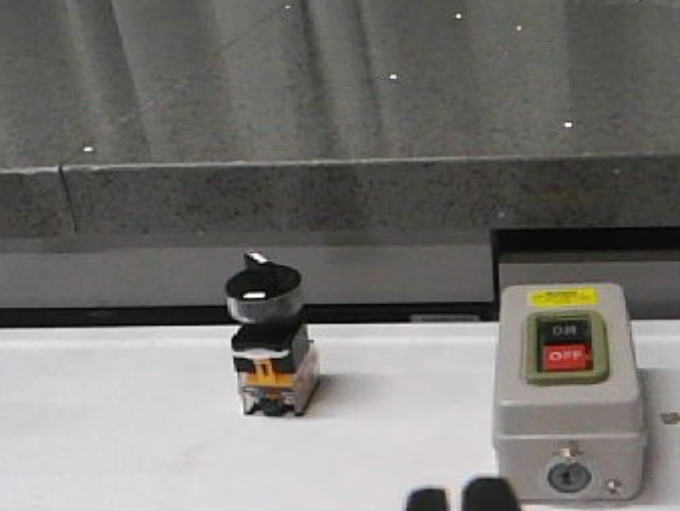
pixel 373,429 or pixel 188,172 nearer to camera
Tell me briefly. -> Pixel 373,429, I think.
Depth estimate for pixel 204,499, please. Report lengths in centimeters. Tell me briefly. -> It's about 42.3 cm away.
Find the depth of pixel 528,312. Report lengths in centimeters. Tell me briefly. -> Maybe 43.2 cm.
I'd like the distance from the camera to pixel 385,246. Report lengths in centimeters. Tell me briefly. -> 53.1 cm.
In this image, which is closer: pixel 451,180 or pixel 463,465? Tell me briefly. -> Pixel 463,465 is closer to the camera.
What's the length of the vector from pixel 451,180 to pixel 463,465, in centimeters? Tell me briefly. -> It comes to 14.9 cm.
